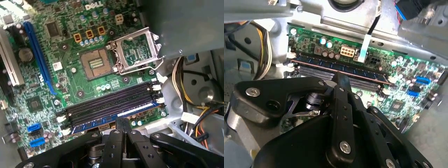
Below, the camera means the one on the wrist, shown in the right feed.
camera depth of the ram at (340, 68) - 0.186 m
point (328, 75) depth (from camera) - 0.207 m
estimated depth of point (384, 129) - 0.102 m
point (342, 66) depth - 0.193 m
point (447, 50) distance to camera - 0.104 m
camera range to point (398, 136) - 0.094 m
